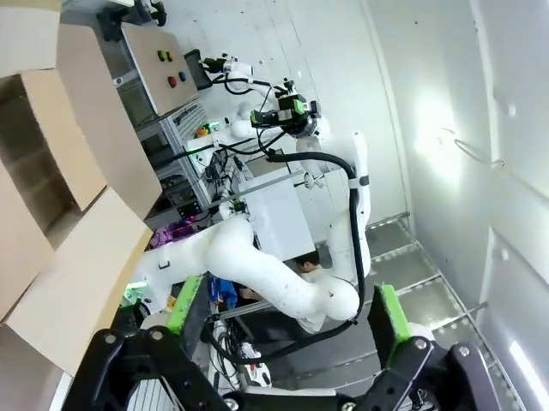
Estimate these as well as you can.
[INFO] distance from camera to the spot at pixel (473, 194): 2182 mm
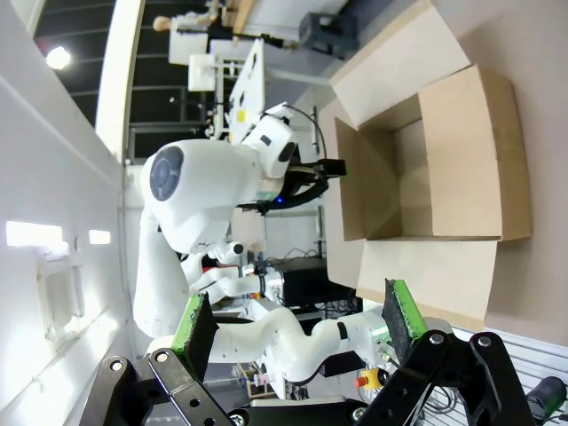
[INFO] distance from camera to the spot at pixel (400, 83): 527 mm
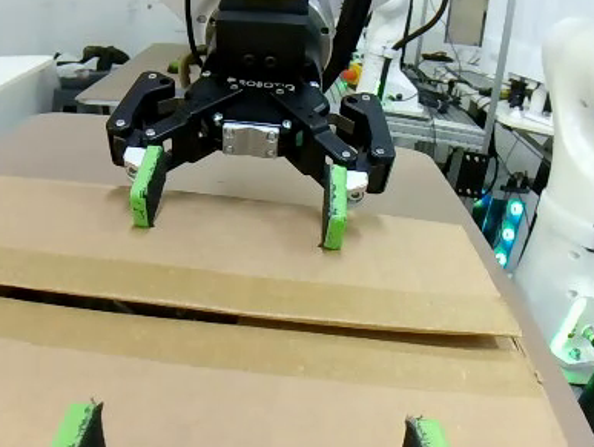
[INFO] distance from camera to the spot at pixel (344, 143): 285 mm
